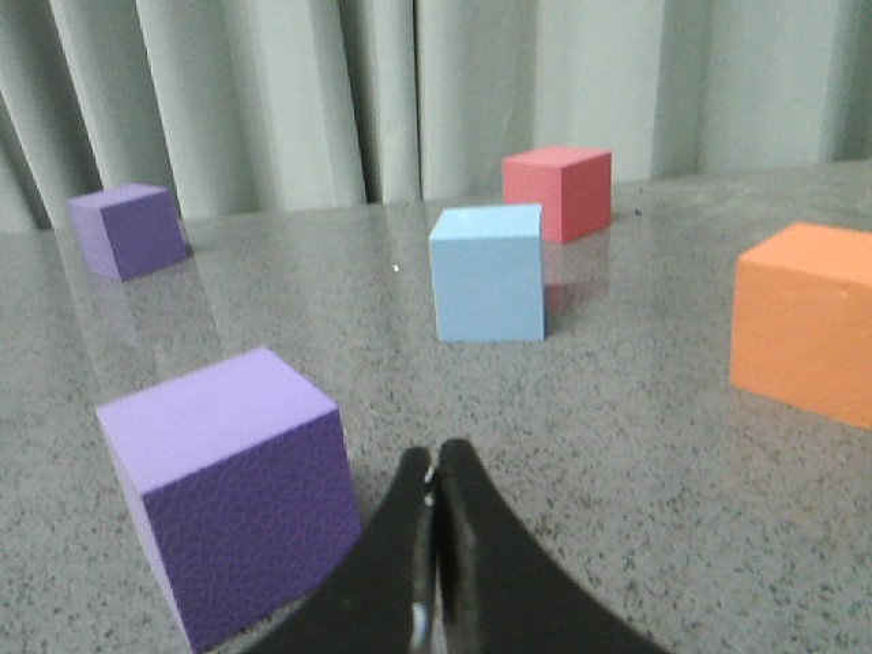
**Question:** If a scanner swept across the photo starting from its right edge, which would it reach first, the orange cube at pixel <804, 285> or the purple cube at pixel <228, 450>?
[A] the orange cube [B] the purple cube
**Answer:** [A] the orange cube

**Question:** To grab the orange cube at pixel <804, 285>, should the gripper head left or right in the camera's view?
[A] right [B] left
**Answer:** [A] right

